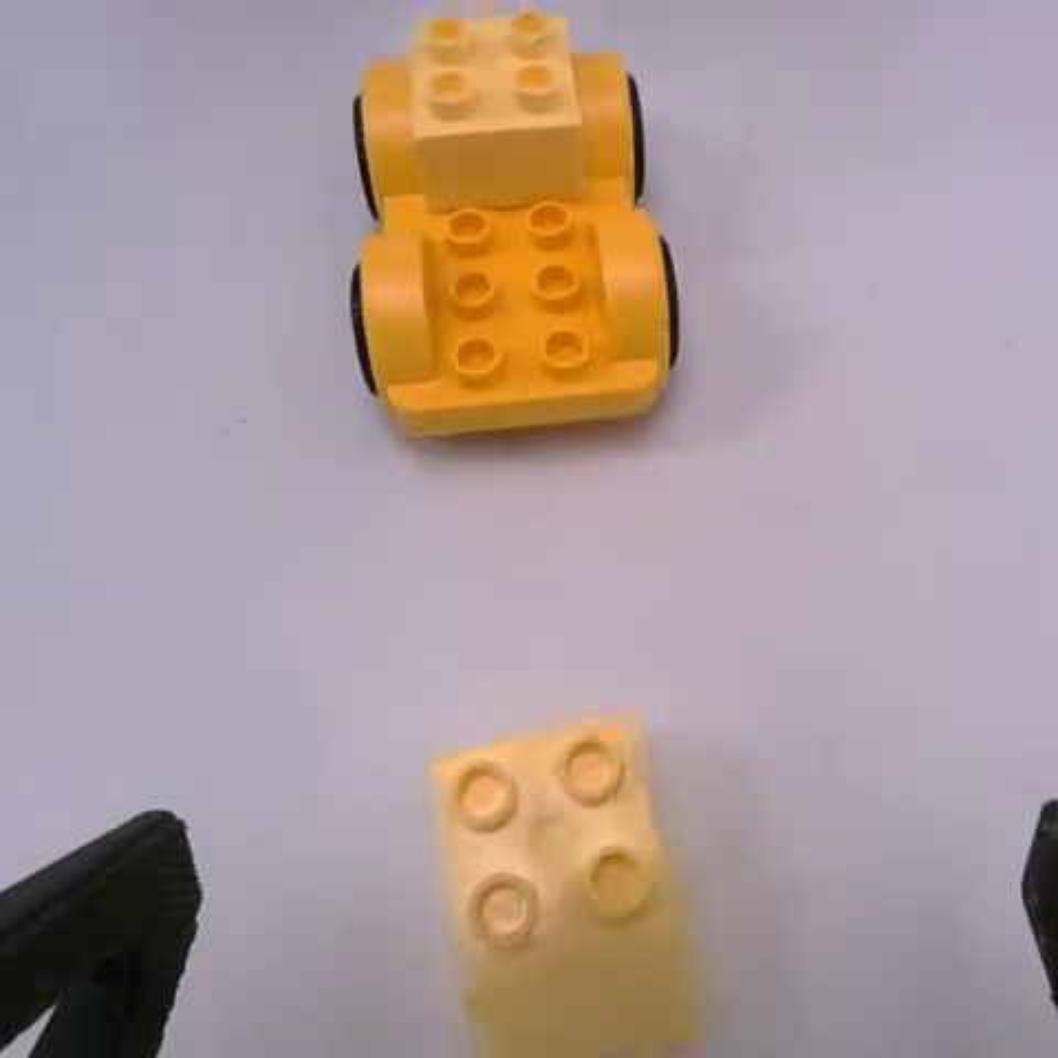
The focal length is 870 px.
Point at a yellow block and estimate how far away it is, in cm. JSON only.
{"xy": [567, 915], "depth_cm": 12.2}
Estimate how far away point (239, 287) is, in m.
0.20
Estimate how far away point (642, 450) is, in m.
0.18
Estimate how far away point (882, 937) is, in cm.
13.9
